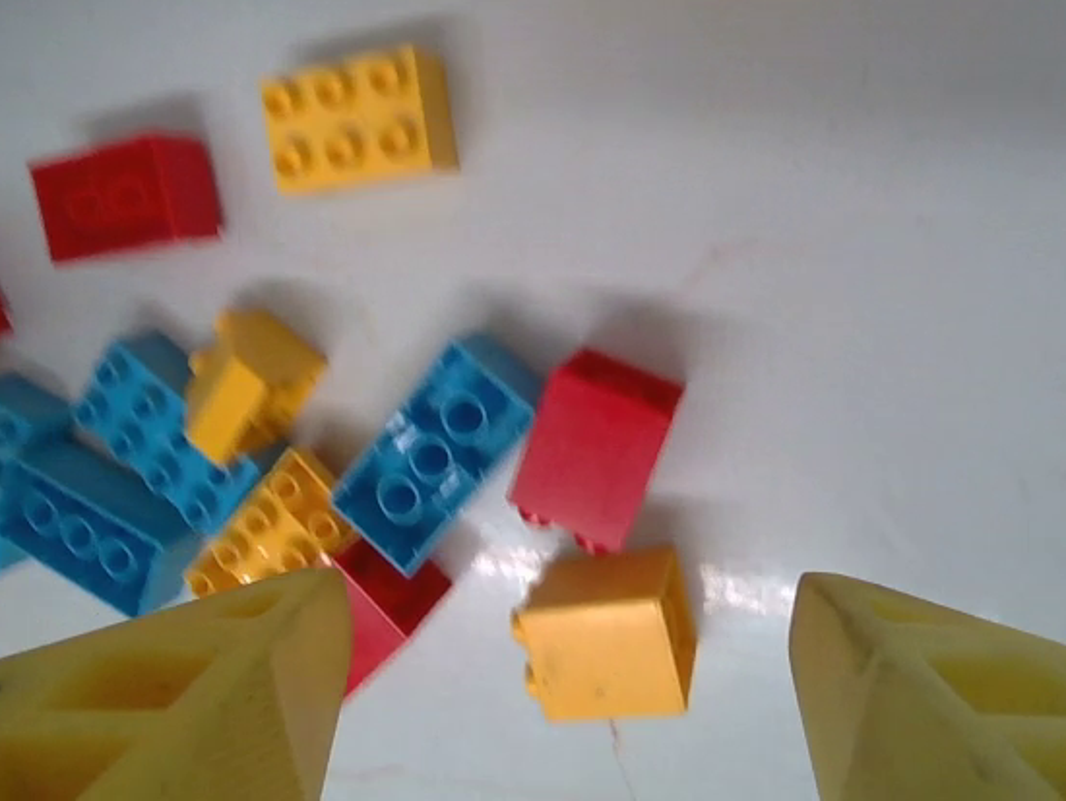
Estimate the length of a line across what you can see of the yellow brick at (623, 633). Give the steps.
Physical span ≈ 5.0 cm
Edges: (517, 643), (695, 627)
Span in the image = √((695 - 517)² + (643 - 627)²) = 179 px
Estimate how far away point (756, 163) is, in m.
0.196
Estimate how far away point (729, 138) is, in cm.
19.7
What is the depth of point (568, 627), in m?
0.195
